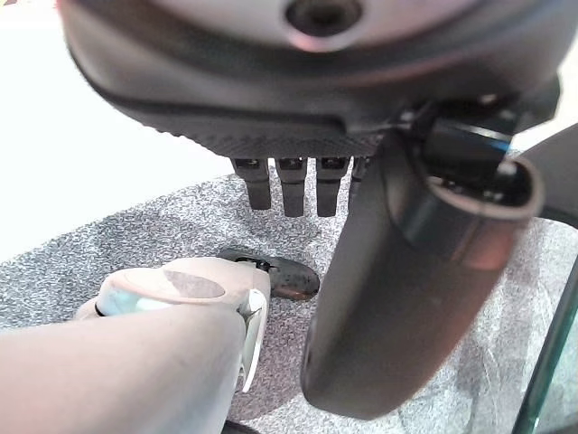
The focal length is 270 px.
Depth to the point at (348, 343), please. 7.6cm
What is the depth value of the point at (282, 382)? 49.3cm
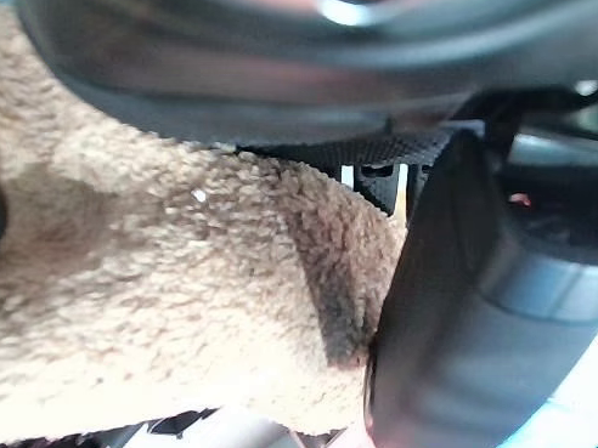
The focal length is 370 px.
Depth to the point at (429, 221), please. 6.0cm
What is the depth value of the point at (430, 349)? 5.9cm
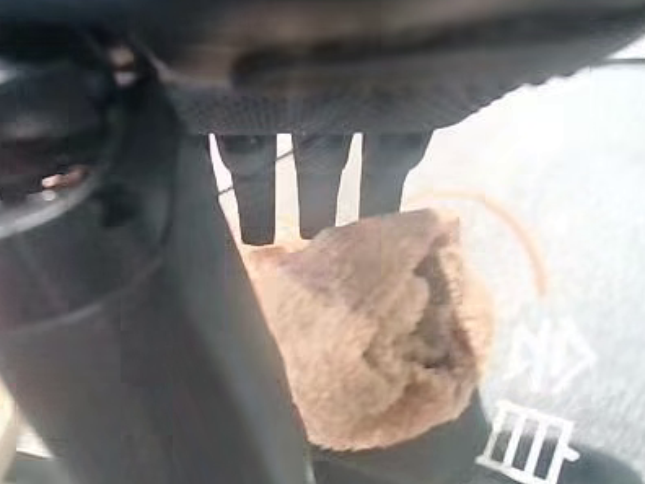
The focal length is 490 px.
Depth to the point at (544, 70), please. 6.1cm
What is the depth value of the point at (264, 352)? 7.0cm
